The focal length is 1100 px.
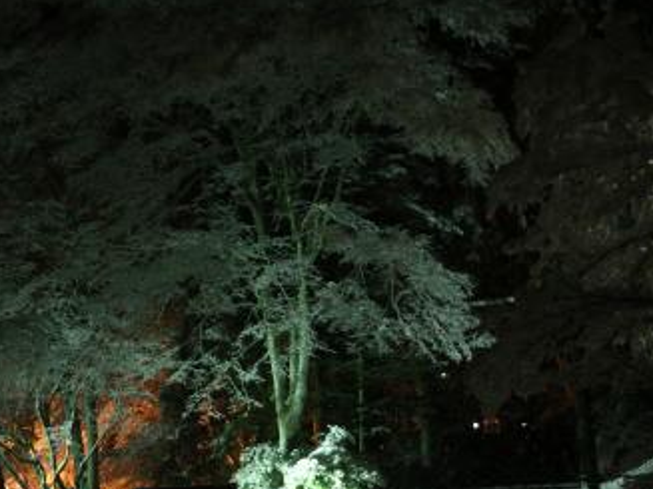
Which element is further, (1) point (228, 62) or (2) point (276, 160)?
(2) point (276, 160)

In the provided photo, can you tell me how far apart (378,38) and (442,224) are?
488 cm

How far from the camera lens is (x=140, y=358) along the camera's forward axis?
20.6m

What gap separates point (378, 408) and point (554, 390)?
4.40 meters

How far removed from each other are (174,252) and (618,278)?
12.1 metres

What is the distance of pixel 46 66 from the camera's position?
18.2m

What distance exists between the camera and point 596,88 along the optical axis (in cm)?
572

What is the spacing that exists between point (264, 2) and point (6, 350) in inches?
277

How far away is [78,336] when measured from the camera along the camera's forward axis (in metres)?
19.7

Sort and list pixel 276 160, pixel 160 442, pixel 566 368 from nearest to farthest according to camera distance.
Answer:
1. pixel 566 368
2. pixel 276 160
3. pixel 160 442

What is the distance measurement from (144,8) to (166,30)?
592mm

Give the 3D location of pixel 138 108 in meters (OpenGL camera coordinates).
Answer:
(-3.15, 2.28, -18.31)

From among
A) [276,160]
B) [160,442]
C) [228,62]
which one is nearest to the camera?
[228,62]

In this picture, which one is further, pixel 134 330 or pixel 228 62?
pixel 134 330

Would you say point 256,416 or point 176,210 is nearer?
point 176,210

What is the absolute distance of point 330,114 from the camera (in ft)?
65.8

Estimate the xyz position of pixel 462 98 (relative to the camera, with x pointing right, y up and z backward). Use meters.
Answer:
(2.20, 2.38, -18.28)

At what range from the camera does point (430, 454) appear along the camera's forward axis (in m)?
26.0

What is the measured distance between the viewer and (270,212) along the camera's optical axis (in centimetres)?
2188

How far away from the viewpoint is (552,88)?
20.3 feet

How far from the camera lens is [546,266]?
7.76 metres

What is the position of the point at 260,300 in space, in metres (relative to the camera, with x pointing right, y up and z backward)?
(-1.20, -1.01, -19.93)

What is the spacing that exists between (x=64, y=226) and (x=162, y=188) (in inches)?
85.5
